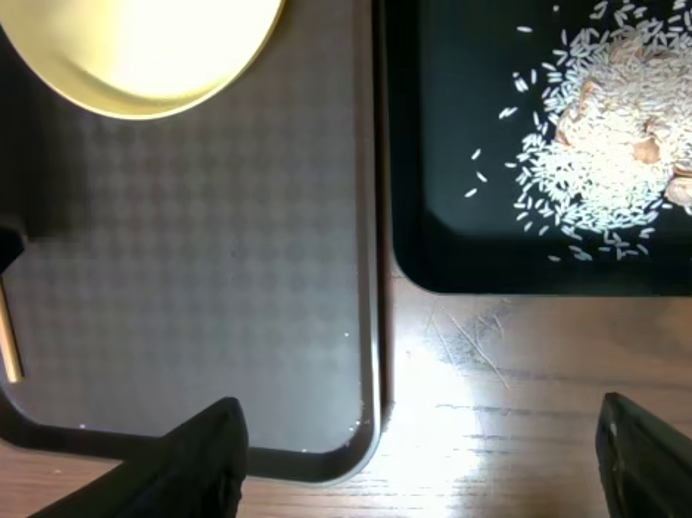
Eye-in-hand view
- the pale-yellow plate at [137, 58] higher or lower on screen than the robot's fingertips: higher
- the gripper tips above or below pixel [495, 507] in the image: above
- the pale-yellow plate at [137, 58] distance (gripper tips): 28.6 centimeters
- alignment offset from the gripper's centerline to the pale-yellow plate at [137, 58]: left 16.1 centimeters, then up 6.5 centimeters
